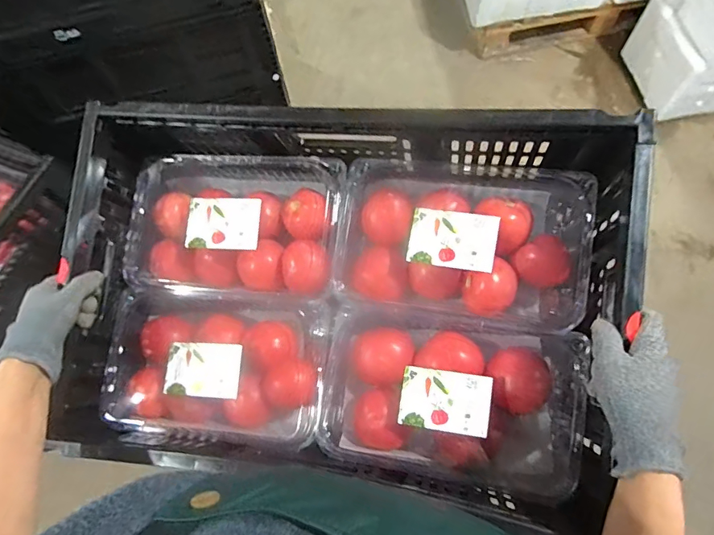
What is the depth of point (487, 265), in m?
0.484
